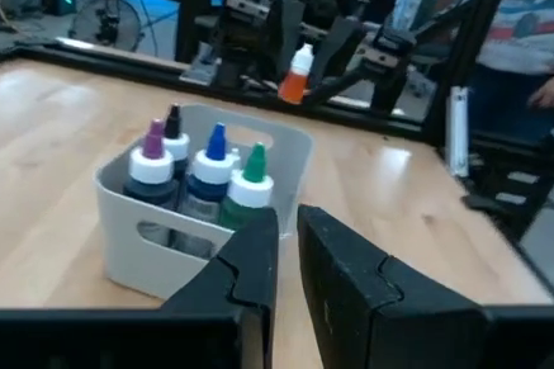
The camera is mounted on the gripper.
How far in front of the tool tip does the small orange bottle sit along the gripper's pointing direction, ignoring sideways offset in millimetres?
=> 223 mm
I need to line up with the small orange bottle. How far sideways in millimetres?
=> Right by 28 mm
